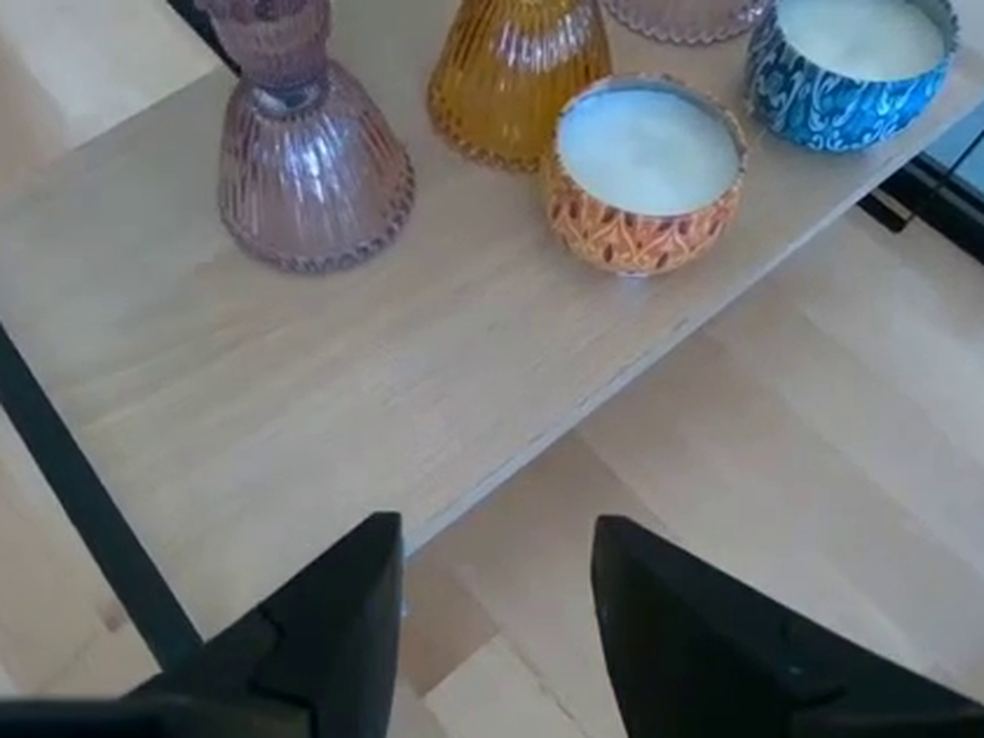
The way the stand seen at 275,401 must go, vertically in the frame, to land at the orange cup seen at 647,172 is up.
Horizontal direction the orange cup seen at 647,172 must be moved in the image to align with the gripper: left.
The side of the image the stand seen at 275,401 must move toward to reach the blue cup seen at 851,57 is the right.
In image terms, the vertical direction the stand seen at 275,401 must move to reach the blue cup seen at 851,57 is up.
